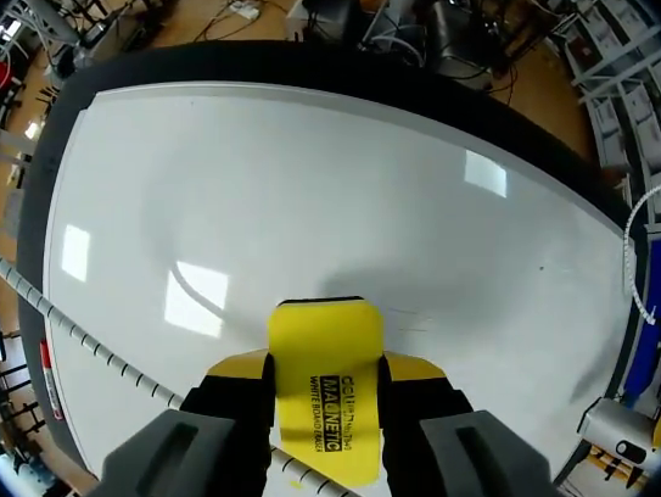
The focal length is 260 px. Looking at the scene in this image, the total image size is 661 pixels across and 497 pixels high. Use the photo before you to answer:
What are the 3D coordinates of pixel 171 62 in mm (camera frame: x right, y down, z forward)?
(-160, -186, 169)

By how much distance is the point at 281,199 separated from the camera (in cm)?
17.2

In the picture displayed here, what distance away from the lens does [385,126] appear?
0.18 meters

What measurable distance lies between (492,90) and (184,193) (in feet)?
4.48

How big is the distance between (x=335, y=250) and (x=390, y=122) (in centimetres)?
10.7

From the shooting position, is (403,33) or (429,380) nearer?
(429,380)

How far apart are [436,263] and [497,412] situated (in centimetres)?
18.1

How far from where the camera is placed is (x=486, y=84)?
0.74 metres

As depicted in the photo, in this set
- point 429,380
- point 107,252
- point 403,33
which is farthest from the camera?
point 403,33

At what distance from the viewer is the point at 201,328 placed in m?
0.17

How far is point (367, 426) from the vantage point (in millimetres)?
89

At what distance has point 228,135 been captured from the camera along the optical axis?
170 millimetres

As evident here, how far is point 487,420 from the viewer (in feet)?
0.16

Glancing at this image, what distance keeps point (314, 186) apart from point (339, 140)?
0.04 m

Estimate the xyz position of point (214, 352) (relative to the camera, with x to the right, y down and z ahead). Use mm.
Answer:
(-85, 78, 166)

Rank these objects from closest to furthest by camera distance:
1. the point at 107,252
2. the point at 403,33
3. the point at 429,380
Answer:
the point at 429,380 < the point at 107,252 < the point at 403,33

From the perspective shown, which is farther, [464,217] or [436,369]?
[464,217]

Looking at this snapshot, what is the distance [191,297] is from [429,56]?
1032mm

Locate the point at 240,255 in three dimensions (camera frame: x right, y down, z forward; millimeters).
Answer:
(-62, 5, 169)

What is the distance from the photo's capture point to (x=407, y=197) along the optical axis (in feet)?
0.58

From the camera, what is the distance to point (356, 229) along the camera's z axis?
0.571 ft

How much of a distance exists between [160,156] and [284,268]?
0.14m

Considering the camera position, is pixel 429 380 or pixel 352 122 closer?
pixel 429 380
